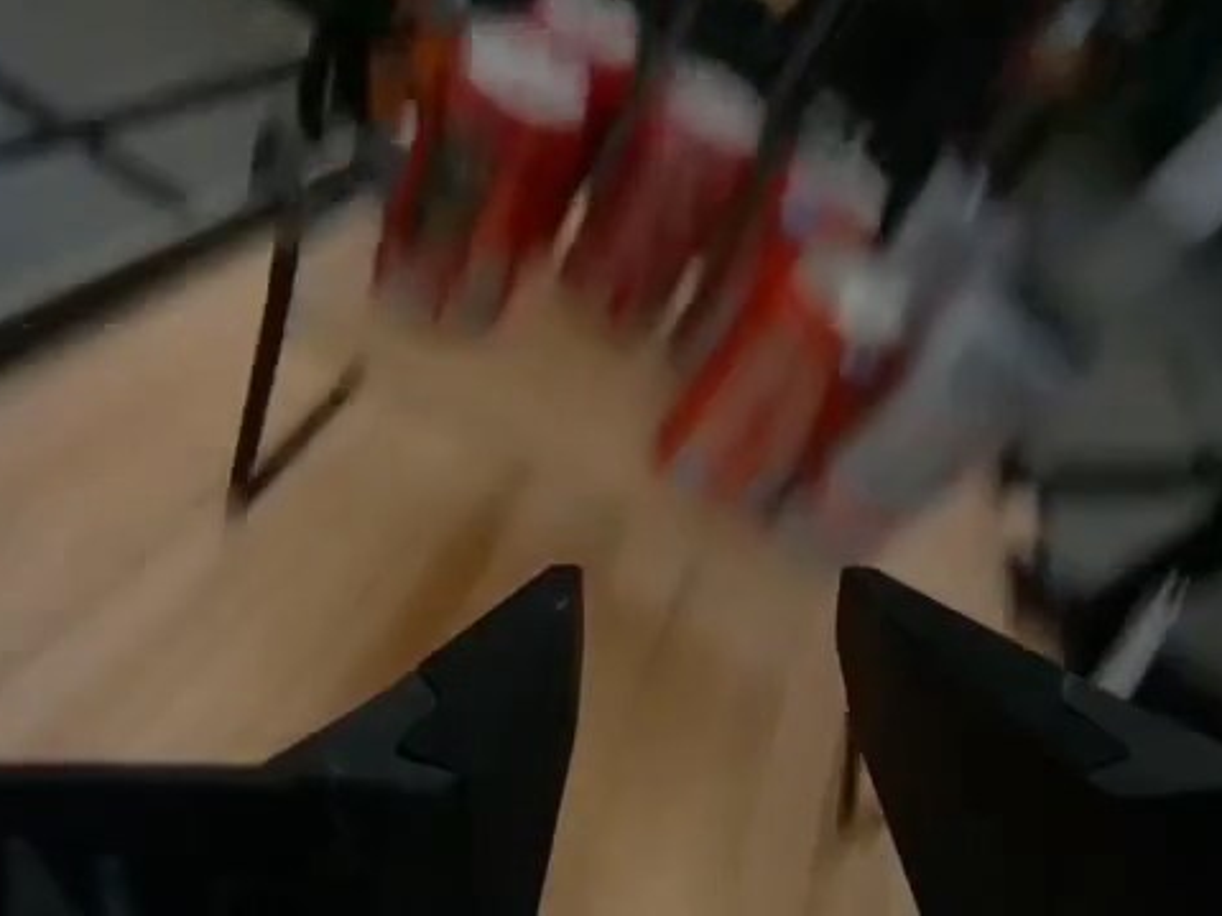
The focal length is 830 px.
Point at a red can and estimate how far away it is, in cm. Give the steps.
Position in the image: (473, 213)
Opposite edges: (415, 144), (552, 200)
Apparent size = √((552 - 415)² + (200 - 144)²) = 148 px
True size ≈ 5.8 cm
Distance = focal length · true size / apparent size = 830 · 5.8 / 148 = 32.5 cm
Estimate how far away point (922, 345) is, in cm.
33.4
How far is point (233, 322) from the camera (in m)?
0.529
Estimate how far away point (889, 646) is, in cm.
8.8
